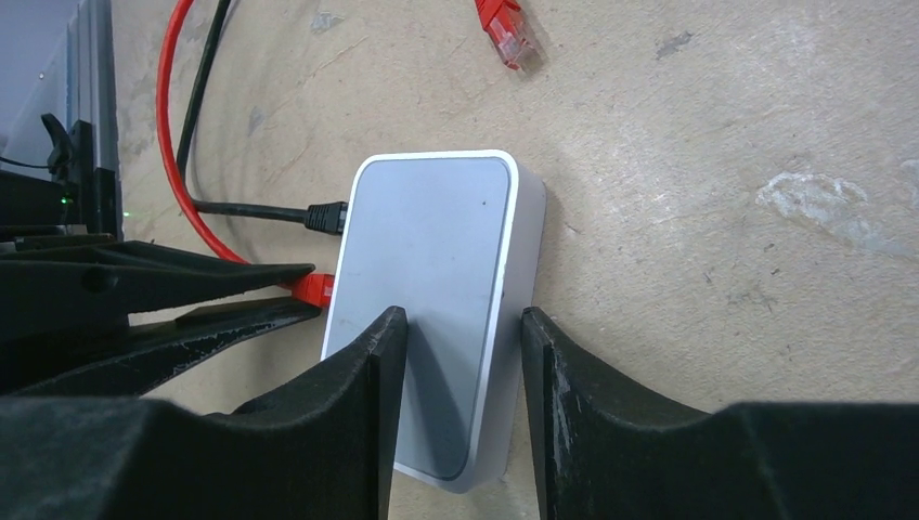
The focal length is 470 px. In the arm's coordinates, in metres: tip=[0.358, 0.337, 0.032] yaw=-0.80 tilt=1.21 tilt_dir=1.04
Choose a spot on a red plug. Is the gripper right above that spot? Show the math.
Red plug: at (502, 21)
Going straight down, the gripper lands at: (462, 349)
Error right in the picture ≈ 0.020 m
Error up in the picture ≈ 0.115 m
Picture right, in the arm's axes = (cos(yaw), sin(yaw)) = (cos(-0.80), sin(-0.80)) = (0.697, -0.717)
Picture up, in the arm's axes = (-sin(yaw), cos(yaw)) = (0.717, 0.697)
Move = error right · picture right + error up · picture up = 0.020 · (0.697, -0.717) + 0.115 · (0.717, 0.697) = (0.096, 0.066) m
Goal = tip + move = (0.358, 0.337) + (0.096, 0.066) = (0.454, 0.403) m
Length of the move = √(0.096² + 0.066²) = 0.116 m
Lined up (within 0.02 m)? 0.116 ≥ 0.02, so no
